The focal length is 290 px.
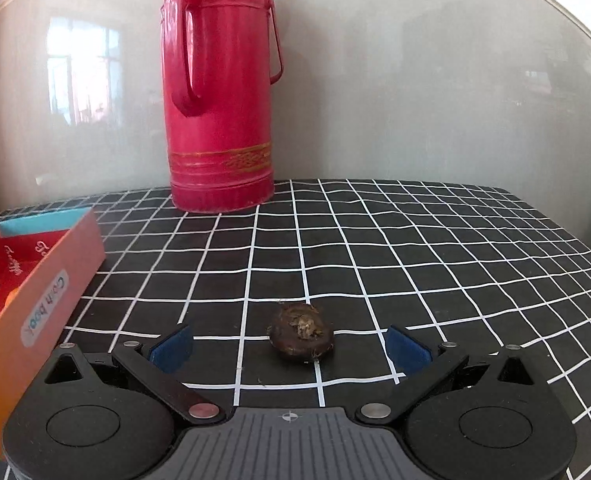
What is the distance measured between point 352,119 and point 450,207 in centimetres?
21.0

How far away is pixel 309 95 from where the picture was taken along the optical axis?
430 mm

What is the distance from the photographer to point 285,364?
16.0 centimetres

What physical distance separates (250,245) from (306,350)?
0.148 m

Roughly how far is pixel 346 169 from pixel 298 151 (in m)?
0.087

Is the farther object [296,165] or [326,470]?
[296,165]

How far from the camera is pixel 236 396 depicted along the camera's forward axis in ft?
0.458

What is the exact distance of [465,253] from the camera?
0.275 metres

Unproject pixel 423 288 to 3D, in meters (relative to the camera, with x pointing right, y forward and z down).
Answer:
(0.106, 0.224, 0.039)

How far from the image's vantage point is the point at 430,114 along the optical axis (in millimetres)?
451

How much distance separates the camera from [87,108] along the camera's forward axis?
391 mm

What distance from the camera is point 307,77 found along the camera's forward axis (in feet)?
1.365

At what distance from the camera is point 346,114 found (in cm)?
44.7

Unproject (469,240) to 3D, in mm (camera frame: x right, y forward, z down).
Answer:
(204, 301, -2)

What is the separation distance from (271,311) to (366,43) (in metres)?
0.441

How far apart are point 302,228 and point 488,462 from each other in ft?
0.944

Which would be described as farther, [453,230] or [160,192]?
[160,192]

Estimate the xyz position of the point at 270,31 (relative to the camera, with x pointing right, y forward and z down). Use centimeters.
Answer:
(-3.4, 34.2, -30.0)

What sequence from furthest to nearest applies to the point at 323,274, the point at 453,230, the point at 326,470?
1. the point at 453,230
2. the point at 323,274
3. the point at 326,470

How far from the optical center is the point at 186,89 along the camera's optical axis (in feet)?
0.848

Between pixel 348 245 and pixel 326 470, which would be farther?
pixel 348 245

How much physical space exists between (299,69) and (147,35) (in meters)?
0.266

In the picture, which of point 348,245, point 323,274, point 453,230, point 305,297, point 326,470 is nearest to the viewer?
point 326,470
